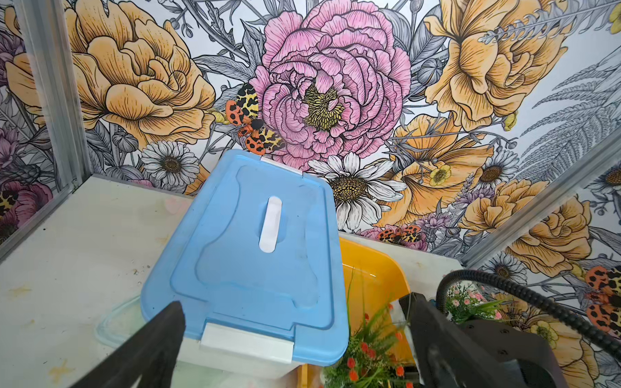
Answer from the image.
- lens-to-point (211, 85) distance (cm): 44.9
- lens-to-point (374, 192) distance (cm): 65.8
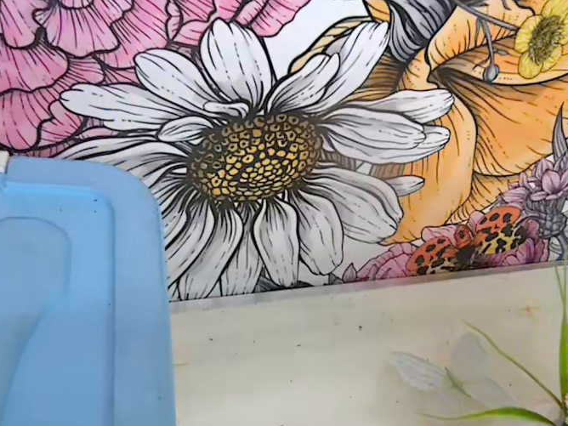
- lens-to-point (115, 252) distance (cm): 30.5
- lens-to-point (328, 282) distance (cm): 59.0
